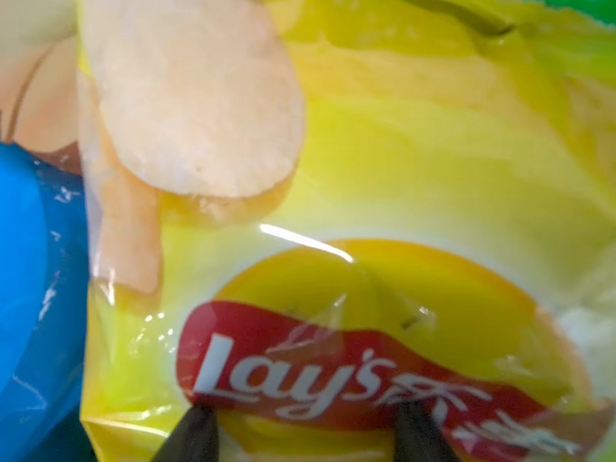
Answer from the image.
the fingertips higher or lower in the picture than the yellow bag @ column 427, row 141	lower
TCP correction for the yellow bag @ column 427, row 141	2.0 centimeters right, 6.3 centimeters up
